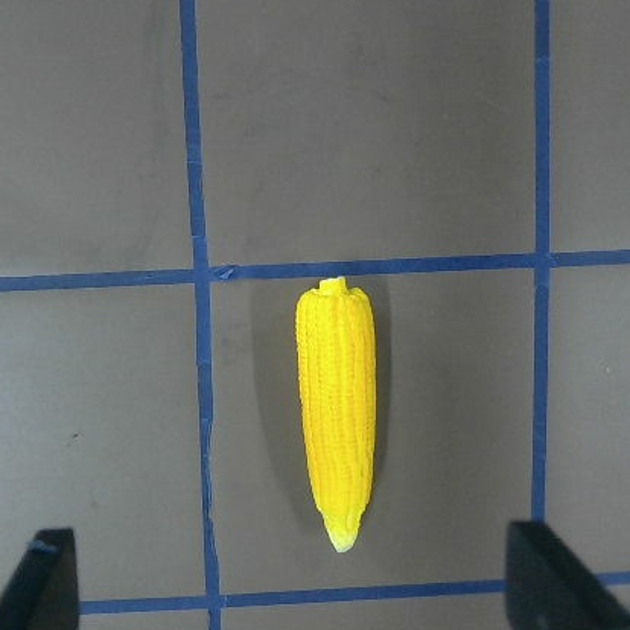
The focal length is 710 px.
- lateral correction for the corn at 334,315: right
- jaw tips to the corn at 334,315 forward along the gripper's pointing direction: 0.290 meters
